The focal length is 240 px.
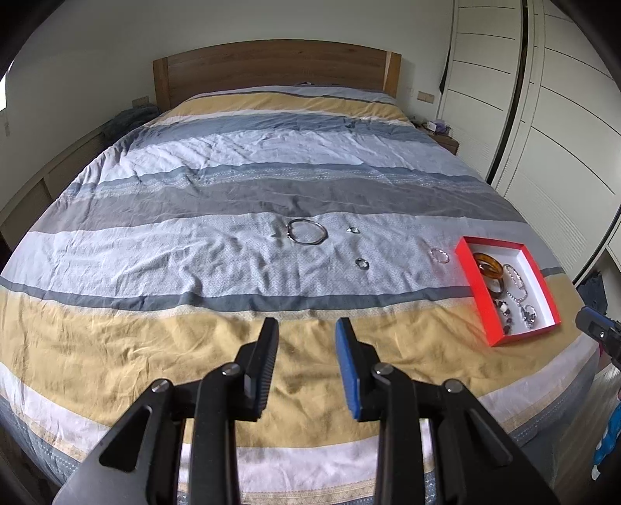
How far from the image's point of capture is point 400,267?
1.173ft

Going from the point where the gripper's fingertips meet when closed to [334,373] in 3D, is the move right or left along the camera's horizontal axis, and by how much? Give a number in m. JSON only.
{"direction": "right", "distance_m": 0.030}

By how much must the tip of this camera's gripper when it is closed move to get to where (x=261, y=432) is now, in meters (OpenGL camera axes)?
(-0.046, -0.137, -0.061)

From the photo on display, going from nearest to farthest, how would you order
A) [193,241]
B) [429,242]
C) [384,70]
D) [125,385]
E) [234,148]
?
[125,385] < [193,241] < [429,242] < [234,148] < [384,70]

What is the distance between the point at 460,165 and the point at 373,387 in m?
0.99

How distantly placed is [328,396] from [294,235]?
260mm

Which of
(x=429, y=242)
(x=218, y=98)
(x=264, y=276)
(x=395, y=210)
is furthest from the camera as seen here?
(x=218, y=98)

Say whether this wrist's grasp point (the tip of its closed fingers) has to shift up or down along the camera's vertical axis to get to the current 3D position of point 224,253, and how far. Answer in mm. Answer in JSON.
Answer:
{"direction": "up", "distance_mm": 47}

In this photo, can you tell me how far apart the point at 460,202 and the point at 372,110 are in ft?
3.27

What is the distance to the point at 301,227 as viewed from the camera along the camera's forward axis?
414 mm

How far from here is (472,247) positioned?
0.38 meters

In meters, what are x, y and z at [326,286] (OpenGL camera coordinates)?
(0.027, -0.035, -0.330)

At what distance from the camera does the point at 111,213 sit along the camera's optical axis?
0.42 m

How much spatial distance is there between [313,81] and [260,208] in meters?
1.51

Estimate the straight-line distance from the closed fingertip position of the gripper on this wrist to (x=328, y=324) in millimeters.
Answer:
164

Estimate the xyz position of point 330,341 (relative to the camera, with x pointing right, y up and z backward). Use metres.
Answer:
(0.027, -0.094, -0.269)

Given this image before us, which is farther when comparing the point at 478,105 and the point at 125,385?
the point at 478,105

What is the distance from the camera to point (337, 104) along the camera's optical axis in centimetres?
117.4

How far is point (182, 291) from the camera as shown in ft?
0.98

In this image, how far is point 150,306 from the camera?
0.917 feet

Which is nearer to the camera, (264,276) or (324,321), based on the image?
(324,321)

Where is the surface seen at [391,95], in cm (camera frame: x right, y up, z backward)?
(65.6, 128.8, -143.5)

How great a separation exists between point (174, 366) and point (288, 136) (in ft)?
2.65

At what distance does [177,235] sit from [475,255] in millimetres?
552

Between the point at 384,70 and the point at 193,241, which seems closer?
the point at 193,241

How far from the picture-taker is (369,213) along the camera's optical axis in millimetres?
450

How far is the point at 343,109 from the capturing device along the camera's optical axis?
1164mm
